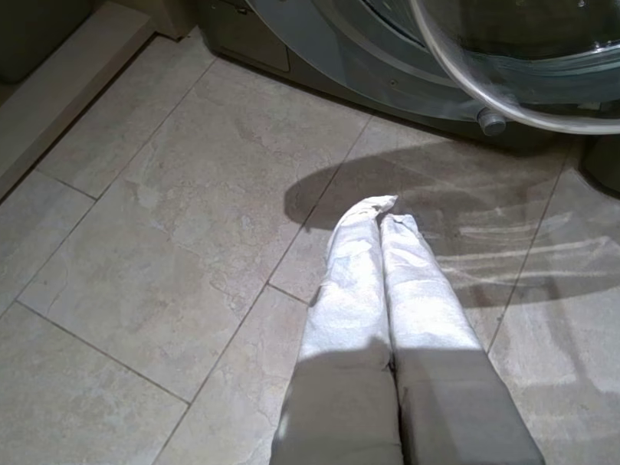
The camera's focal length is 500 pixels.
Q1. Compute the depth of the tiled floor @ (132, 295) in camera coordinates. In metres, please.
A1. roughly 0.766 metres

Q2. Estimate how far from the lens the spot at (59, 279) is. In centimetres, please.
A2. roughly 78.9 centimetres

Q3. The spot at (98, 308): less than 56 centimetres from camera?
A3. no

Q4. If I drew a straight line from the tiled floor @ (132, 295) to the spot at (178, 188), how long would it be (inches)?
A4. roughly 7.7 inches

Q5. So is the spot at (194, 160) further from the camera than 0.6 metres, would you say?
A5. yes

